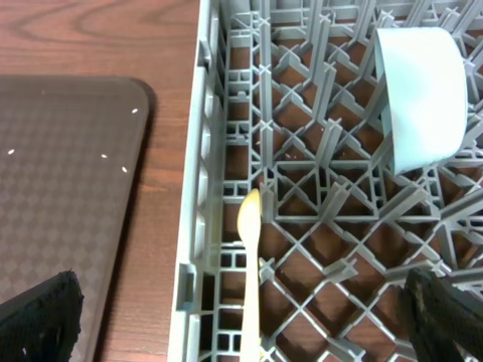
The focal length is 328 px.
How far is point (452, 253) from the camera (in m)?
0.272
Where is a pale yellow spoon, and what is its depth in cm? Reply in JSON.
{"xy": [249, 250], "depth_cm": 28.0}
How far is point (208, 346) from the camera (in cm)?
26.6
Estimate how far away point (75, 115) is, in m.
0.384
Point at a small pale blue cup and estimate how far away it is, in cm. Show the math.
Location: (419, 96)
Edge pixels: (418, 27), (418, 168)
Apparent size = 168 - 27 = 141 px
True size ≈ 9.9 cm
Distance from the camera = focal length * true size / apparent size = 328 * 9.9 / 141 = 23.0 cm
